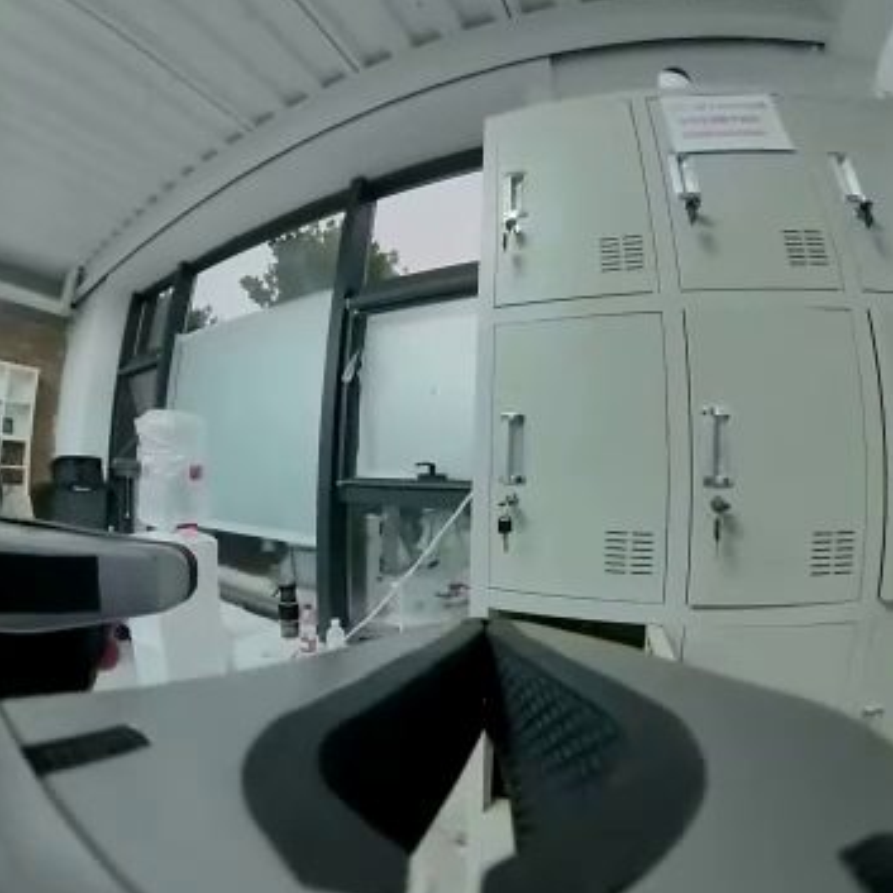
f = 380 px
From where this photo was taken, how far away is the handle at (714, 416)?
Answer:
484 mm
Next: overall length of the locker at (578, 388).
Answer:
412 mm
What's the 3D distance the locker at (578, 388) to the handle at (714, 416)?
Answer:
198 mm
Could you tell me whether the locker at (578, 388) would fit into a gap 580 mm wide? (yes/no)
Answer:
yes
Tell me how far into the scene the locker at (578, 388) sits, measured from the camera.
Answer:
556 mm
